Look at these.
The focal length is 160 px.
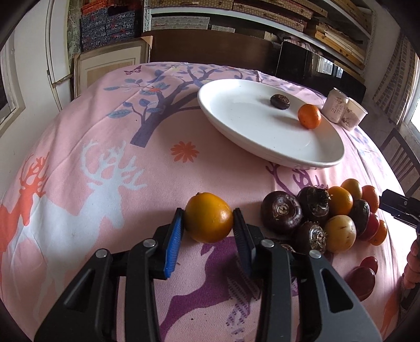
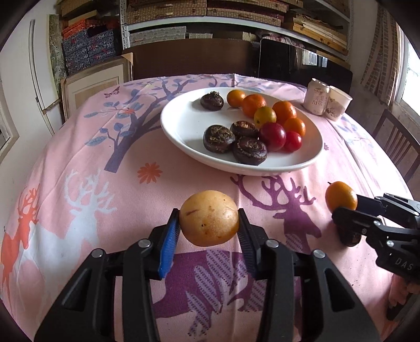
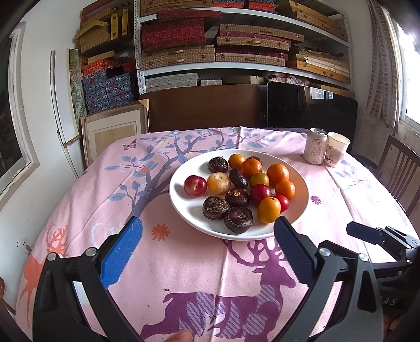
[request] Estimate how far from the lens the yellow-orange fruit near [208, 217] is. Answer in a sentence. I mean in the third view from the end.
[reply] The picture puts the yellow-orange fruit near [208, 217] at a depth of 10.4 cm.
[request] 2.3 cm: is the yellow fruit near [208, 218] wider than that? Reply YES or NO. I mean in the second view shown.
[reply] YES.
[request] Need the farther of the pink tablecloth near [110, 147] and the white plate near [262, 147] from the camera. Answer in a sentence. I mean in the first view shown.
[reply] Of the two, the pink tablecloth near [110, 147] and the white plate near [262, 147], the farther is the pink tablecloth.
